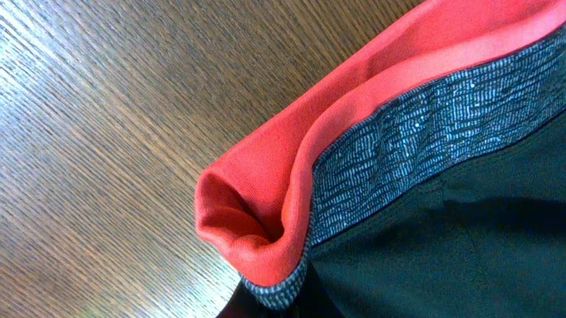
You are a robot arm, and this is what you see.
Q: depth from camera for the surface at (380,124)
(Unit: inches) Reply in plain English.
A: From the look of it, the surface at (380,124) is 4.0 inches from the camera.
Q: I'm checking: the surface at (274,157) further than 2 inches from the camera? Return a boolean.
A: True
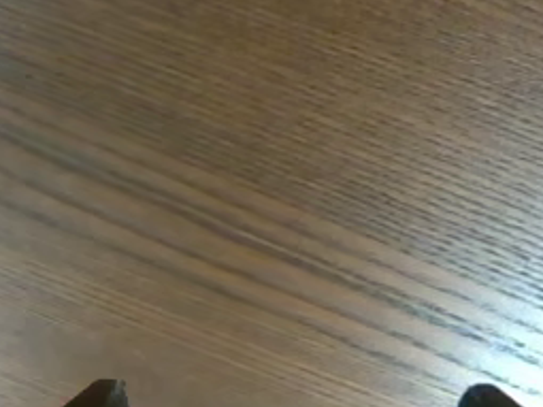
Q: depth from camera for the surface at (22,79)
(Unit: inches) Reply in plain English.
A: From the look of it, the surface at (22,79) is 7.5 inches from the camera.
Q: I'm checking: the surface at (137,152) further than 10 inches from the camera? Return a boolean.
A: False
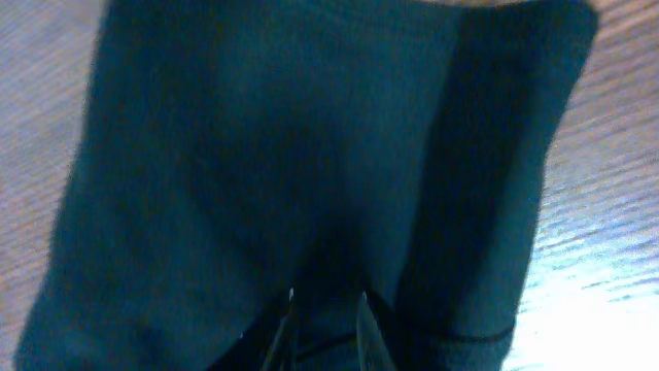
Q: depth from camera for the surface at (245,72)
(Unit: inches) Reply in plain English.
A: From the look of it, the surface at (245,72) is 3.8 inches from the camera.
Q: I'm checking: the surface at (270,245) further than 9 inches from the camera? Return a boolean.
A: False
